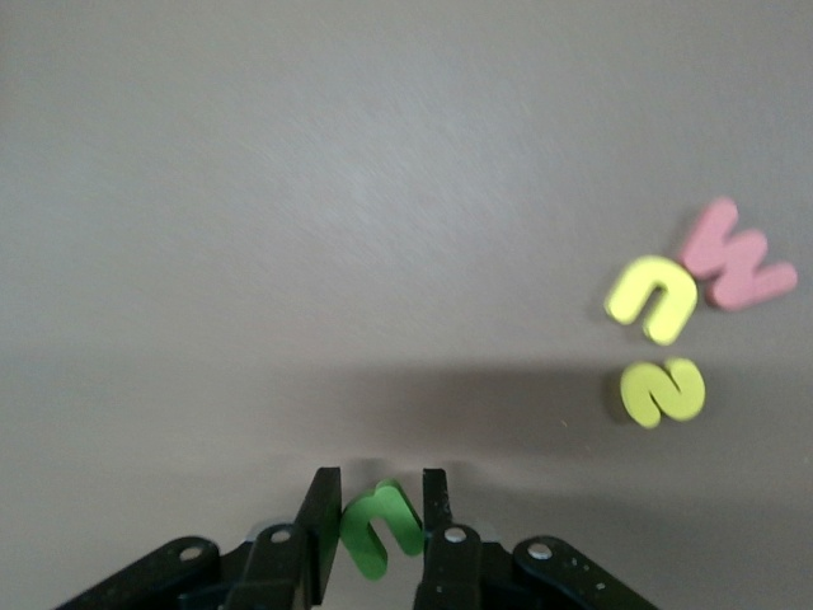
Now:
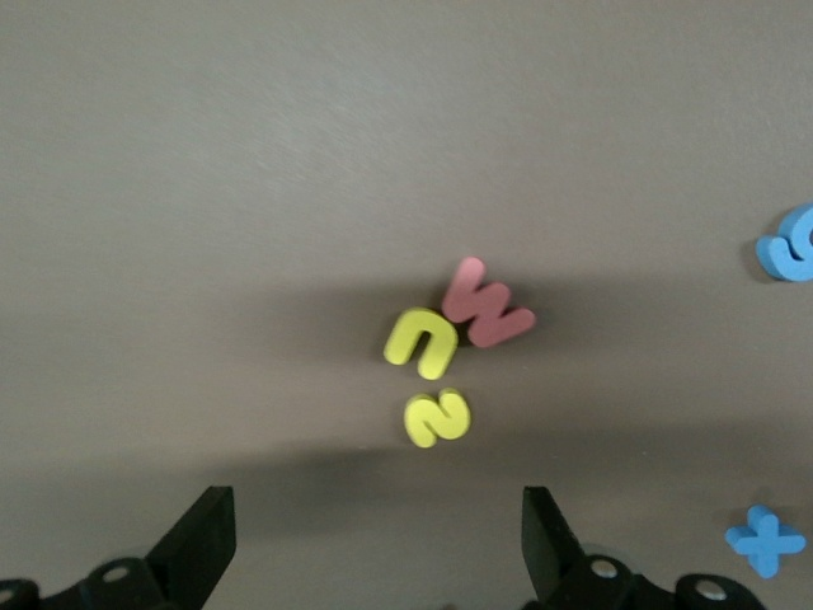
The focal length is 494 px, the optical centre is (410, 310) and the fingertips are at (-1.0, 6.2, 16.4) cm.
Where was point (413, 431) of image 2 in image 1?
[632, 403]
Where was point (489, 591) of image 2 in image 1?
out of view
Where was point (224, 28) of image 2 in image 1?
out of view
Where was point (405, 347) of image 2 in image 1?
[634, 301]
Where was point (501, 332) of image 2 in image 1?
[753, 288]
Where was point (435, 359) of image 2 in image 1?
[668, 318]
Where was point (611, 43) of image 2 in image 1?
out of view
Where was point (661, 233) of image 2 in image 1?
out of view
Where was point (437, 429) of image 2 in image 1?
[662, 404]
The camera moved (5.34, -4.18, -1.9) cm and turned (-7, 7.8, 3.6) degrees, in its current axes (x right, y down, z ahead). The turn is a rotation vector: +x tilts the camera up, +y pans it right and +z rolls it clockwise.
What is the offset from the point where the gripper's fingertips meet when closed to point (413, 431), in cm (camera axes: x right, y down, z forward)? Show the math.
Same point in image 1: (632, 403)
Lens distortion: small
Corrected for the turn = (632, 403) rotated by (7, -7.8, -3.6) degrees = (556, 327)
Disparity in x = 556 − 413 = 143 px
Pixels from centre = 556 − 410 = 146 px
Depth = (focal length × move right − pixels from centre × move ahead) ÷ disparity = (494 × 5.34 − 146 × (-1.9)) ÷ 143 = (2637.96 − (-277.4)) ÷ 143 = 2915.36 ÷ 143 = 20.4 cm
Right of the camera = (x − centre x) × depth ÷ focal length = (413 − 410) × 20.4 ÷ 494 = 0.1 cm
Down from the camera = (y − centre y) × depth ÷ focal length = (431 − 310) × 20.4 ÷ 494 = 5.0 cm
Offset = (right, down, depth) − fingertips = (0.1, 5.0, 20.4) − (-1.0, 6.2, 16.4) = (1.1, -1.2, 4.0) cm
Is that point where the fingertips would close? no
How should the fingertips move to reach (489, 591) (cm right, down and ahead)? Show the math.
Same point in image 1: out of view, so can't triangulate
Depth ≈ 21.7 cm
Right of the camera ≈ 3.5 cm
Down from the camera ≈ 12.5 cm
Offset = (right, down, depth) − fingertips = (3.5, 12.5, 21.7) − (-1.0, 6.2, 16.4) = (4.5, 6.3, 5.3) cm
Is that point where the fingertips would close? no
